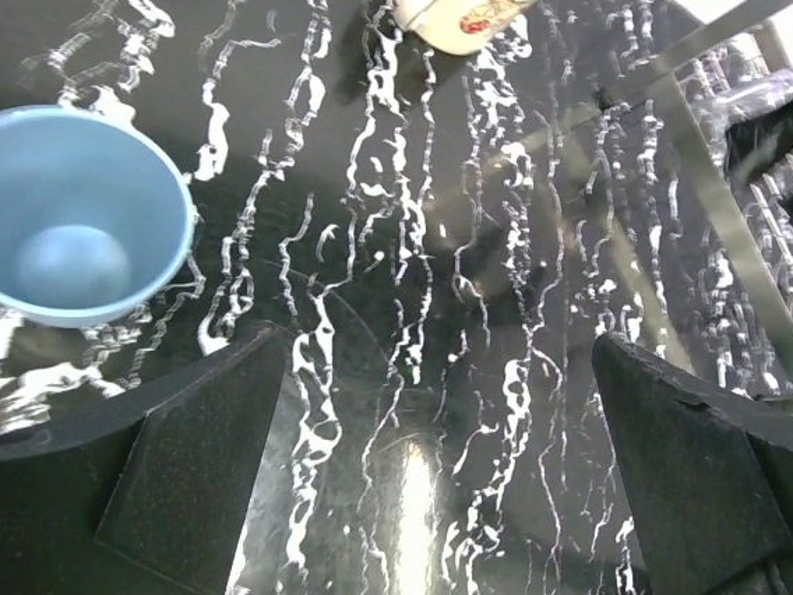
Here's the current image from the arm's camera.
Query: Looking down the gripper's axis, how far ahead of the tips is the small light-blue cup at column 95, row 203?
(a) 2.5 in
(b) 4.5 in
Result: (b) 4.5 in
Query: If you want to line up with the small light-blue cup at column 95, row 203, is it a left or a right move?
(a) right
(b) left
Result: (b) left
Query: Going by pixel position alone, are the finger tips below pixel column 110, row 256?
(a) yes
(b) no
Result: (a) yes
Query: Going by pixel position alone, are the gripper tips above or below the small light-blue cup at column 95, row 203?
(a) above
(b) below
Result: (b) below
